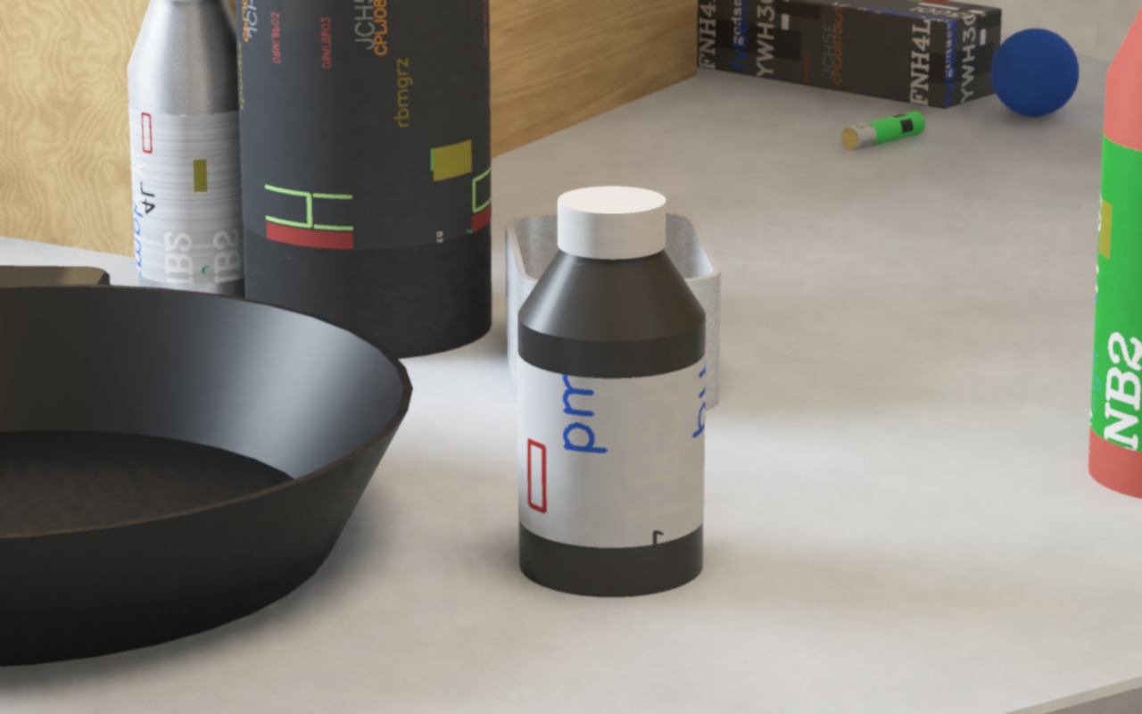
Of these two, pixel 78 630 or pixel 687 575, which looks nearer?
pixel 78 630

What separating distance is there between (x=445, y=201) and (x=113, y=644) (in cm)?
29.4

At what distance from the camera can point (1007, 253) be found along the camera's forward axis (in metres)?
1.275

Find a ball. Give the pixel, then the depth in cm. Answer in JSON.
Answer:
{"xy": [1034, 72], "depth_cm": 147.5}

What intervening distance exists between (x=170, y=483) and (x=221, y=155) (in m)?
0.195

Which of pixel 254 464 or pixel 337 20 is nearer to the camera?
pixel 254 464

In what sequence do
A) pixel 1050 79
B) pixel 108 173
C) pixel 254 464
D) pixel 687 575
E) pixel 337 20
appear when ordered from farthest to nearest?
pixel 1050 79
pixel 108 173
pixel 337 20
pixel 254 464
pixel 687 575

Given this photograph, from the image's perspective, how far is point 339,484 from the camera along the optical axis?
90.8 cm

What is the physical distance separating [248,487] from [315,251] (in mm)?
150

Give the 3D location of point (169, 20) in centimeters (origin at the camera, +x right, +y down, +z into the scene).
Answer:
(-14.1, -11.8, 116.1)

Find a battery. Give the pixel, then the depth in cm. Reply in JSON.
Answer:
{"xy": [882, 130], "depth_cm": 144.1}

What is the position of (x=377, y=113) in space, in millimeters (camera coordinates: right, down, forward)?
(-65, -82, 1117)

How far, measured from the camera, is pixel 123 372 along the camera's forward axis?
1060 mm

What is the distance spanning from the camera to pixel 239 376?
3.427ft

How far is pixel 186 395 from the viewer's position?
1.052 metres

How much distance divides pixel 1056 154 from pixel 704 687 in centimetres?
61.4

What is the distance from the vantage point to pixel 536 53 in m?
1.445

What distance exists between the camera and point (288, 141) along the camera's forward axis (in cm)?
112.7

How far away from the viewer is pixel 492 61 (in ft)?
4.633
